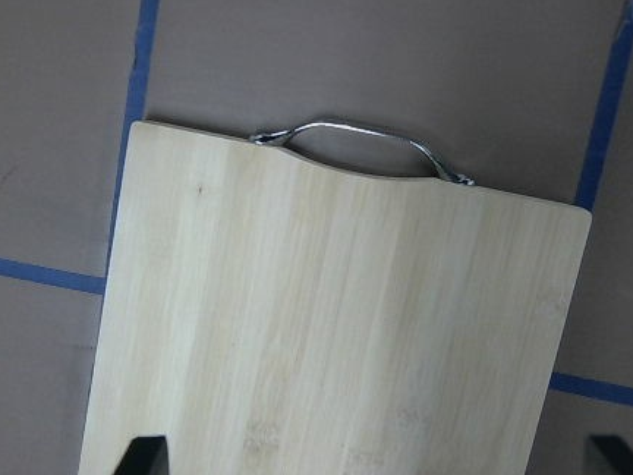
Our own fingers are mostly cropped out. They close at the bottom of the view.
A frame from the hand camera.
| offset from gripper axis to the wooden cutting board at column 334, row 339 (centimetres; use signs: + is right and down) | (-0.5, 3.3) |
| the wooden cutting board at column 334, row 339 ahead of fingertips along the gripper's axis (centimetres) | 19.7 |
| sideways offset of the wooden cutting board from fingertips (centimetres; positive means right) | -0.5 |
